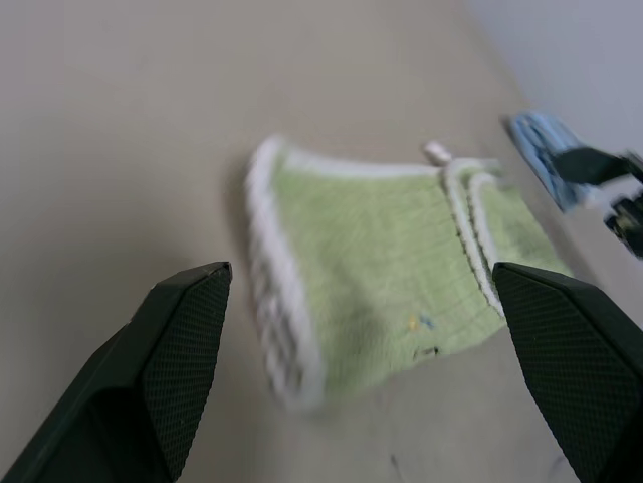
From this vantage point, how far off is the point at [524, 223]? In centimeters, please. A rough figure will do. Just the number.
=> 34
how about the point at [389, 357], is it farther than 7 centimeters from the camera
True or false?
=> True
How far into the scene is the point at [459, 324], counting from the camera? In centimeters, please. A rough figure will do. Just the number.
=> 21
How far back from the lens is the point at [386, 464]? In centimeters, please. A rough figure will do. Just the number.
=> 16
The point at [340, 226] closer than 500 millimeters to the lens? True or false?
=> True
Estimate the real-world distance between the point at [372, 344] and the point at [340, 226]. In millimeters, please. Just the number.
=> 55
